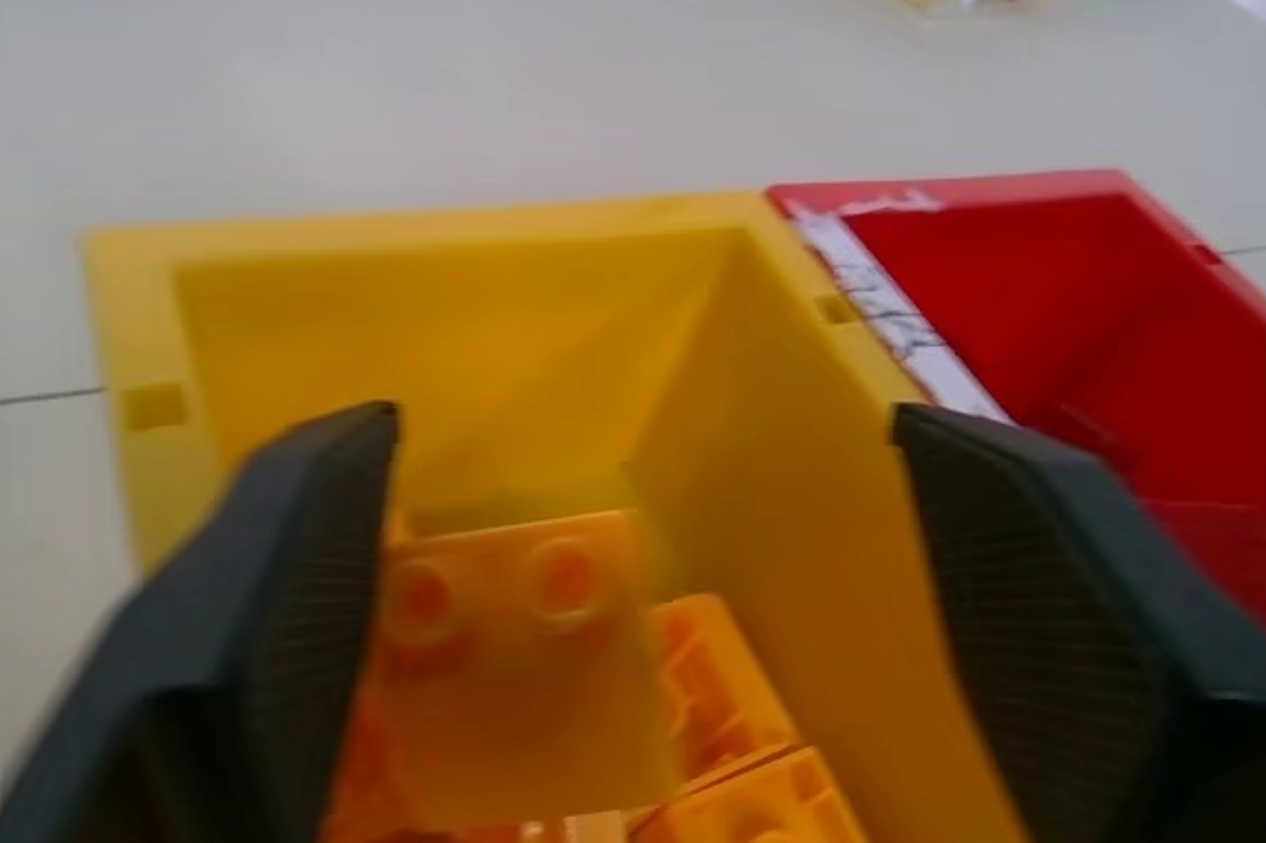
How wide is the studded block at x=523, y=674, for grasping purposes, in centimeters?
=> The true width of the studded block at x=523, y=674 is 3.4 cm.
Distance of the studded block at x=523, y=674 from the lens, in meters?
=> Seen from the camera, the studded block at x=523, y=674 lies at a depth of 0.106 m.
